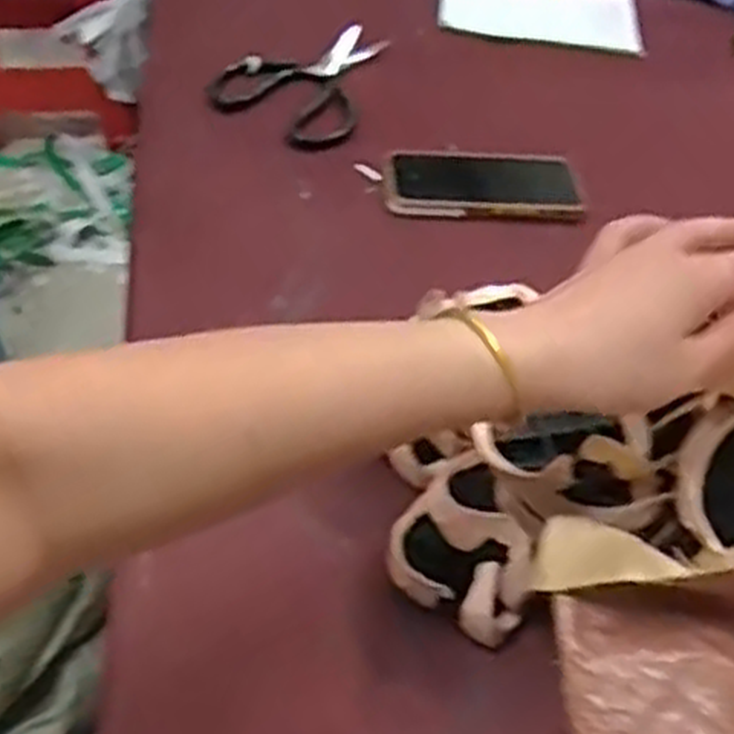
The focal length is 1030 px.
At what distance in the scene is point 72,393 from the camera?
0.313 meters

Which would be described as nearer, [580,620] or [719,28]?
[580,620]

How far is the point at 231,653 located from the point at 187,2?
0.841 meters

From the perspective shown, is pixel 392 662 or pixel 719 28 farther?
pixel 719 28

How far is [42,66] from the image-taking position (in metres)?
1.974

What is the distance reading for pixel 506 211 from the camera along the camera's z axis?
0.848 meters

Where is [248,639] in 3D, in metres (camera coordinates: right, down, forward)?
(-0.063, 0.145, 0.544)

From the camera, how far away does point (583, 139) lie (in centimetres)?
94.0

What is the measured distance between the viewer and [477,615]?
20.68 inches

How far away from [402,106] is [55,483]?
2.314ft

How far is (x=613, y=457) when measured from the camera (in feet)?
1.590

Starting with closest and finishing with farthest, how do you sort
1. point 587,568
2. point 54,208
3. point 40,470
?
point 40,470 → point 587,568 → point 54,208

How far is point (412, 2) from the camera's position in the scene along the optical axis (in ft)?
3.616

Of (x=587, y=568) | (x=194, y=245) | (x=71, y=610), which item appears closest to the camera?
(x=587, y=568)

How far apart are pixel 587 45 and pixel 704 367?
2.440ft

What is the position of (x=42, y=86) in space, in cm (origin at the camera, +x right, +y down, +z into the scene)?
(-63.2, -54.5, 200.6)

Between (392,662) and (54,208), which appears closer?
(392,662)

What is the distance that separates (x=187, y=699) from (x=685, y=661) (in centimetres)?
24.3

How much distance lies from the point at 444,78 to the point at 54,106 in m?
1.275

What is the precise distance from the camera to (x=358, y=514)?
63.7 cm

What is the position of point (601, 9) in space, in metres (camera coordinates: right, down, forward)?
(0.253, -0.385, 1.113)

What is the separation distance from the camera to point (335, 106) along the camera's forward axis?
0.943m

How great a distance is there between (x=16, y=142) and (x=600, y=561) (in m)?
1.834
